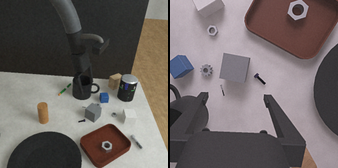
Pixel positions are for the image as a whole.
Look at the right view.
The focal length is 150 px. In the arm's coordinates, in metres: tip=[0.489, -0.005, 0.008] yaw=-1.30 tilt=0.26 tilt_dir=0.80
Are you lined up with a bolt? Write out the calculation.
Bolt: at (259, 78)
Going straight down, the gripper lands at: (243, 82)
Offset right in the image ~ 0.028 m
Offset up in the image ~ 0.005 m
Image right, in the arm's axes = (cos(yaw), sin(yaw)) = (cos(-1.30), sin(-1.30)) = (0.267, -0.964)
Image up, in the arm's axes = (-sin(yaw), cos(yaw)) = (0.964, 0.267)
Move = offset right * image right + offset up * image up = 0.028 * (0.267, -0.964) + 0.005 * (0.964, 0.267) = (0.012, -0.026) m
Goal = tip + move = (0.489, -0.005) + (0.012, -0.026) = (0.501, -0.031) m
Length of the move = sqrt(0.012**2 + (-0.026)**2) = 0.029 m
Lined up (within 0.02 m)? 0.029 >= 0.02, so no
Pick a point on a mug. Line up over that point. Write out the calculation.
Mug: at (170, 115)
Going straight down, the gripper lands at: (243, 82)
Offset right in the image ~ -0.162 m
Offset up in the image ~ -0.090 m
Image right, in the arm's axes = (cos(yaw), sin(yaw)) = (cos(-1.30), sin(-1.30)) = (0.267, -0.964)
Image up, in the arm's axes = (-sin(yaw), cos(yaw)) = (0.964, 0.267)
Move = offset right * image right + offset up * image up = -0.162 * (0.267, -0.964) + (-0.090) * (0.964, 0.267) = (-0.130, 0.132) m
Goal = tip + move = (0.489, -0.005) + (-0.130, 0.132) = (0.359, 0.127) m
Length of the move = sqrt((-0.130)**2 + 0.132**2) = 0.185 m
Lined up before moving (within 0.02 m)? 0.185 >= 0.02, so no
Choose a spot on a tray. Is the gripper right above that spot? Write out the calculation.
Tray: at (280, 26)
Going straight down, the gripper lands at: (243, 82)
Offset right in the image ~ 0.064 m
Offset up in the image ~ 0.108 m
Image right, in the arm's axes = (cos(yaw), sin(yaw)) = (cos(-1.30), sin(-1.30)) = (0.267, -0.964)
Image up, in the arm's axes = (-sin(yaw), cos(yaw)) = (0.964, 0.267)
Move = offset right * image right + offset up * image up = 0.064 * (0.267, -0.964) + 0.108 * (0.964, 0.267) = (0.121, -0.033) m
Goal = tip + move = (0.489, -0.005) + (0.121, -0.033) = (0.610, -0.038) m
Length of the move = sqrt(0.121**2 + (-0.033)**2) = 0.125 m
Lined up (within 0.02 m)? 0.125 >= 0.02, so no
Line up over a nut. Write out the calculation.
Nut: at (210, 28)
Going straight down, the gripper lands at: (243, 82)
Offset right in the image ~ -0.077 m
Offset up in the image ~ 0.101 m
Image right, in the arm's axes = (cos(yaw), sin(yaw)) = (cos(-1.30), sin(-1.30)) = (0.267, -0.964)
Image up, in the arm's axes = (-sin(yaw), cos(yaw)) = (0.964, 0.267)
Move = offset right * image right + offset up * image up = -0.077 * (0.267, -0.964) + 0.101 * (0.964, 0.267) = (0.077, 0.101) m
Goal = tip + move = (0.489, -0.005) + (0.077, 0.101) = (0.566, 0.096) m
Length of the move = sqrt(0.077**2 + 0.101**2) = 0.127 m
Lined up before moving (within 0.02 m)? 0.127 >= 0.02, so no
